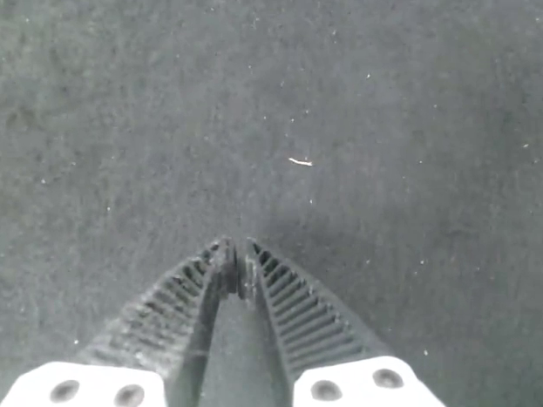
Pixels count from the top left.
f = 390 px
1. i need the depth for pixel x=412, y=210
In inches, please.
5.7 inches
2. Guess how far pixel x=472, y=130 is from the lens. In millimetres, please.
147 millimetres
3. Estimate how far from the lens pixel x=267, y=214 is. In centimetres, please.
14.3 centimetres
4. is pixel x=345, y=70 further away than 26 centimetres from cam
no
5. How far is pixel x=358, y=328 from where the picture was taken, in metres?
0.093 metres
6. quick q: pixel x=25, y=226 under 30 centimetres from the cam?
yes
